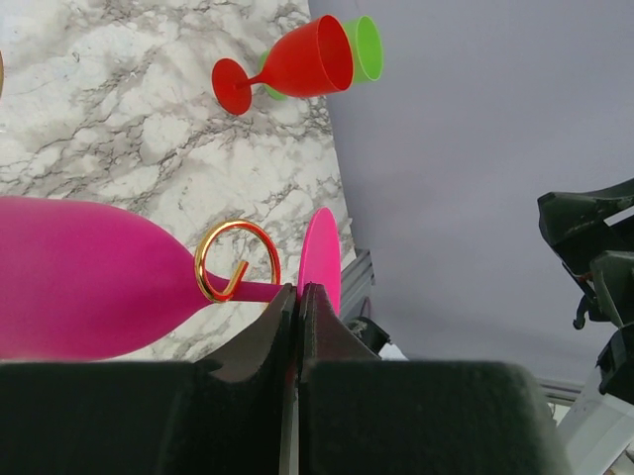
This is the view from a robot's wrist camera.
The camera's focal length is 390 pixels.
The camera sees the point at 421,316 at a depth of 35.0 inches.
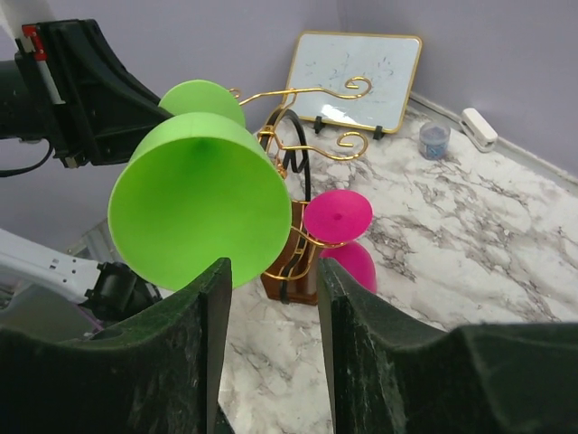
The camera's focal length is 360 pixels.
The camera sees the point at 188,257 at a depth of 7.0 inches.
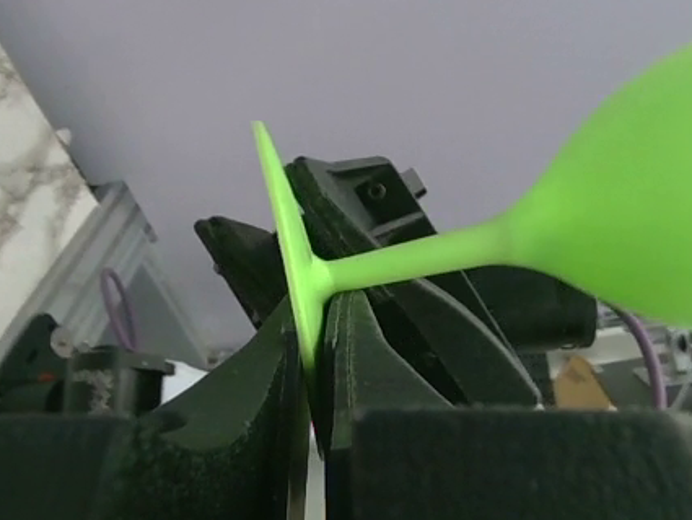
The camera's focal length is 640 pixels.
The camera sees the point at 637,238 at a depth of 5.3 inches.
